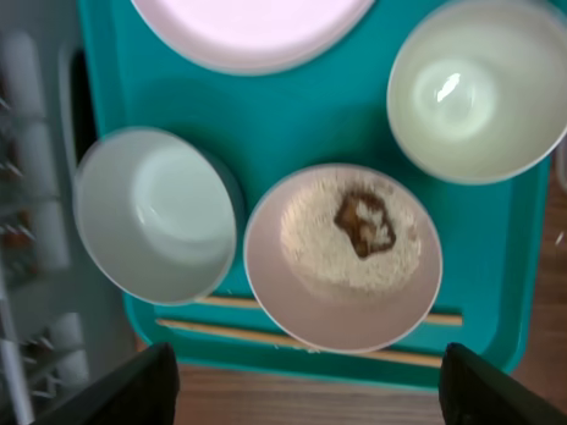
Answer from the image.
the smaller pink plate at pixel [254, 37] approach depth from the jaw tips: 213 mm
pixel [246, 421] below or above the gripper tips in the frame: below
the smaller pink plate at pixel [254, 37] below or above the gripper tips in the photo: above
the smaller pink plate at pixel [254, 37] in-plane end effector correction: left: 36 mm, up: 71 mm
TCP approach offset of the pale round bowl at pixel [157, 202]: 213 mm
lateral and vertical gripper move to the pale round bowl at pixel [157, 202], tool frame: left: 118 mm, down: 45 mm
